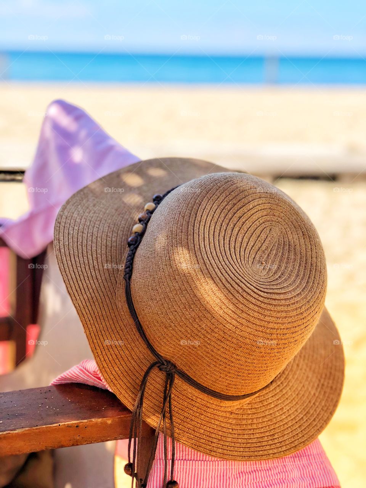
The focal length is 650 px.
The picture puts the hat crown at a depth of 56 cm.
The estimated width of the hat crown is 20 cm.
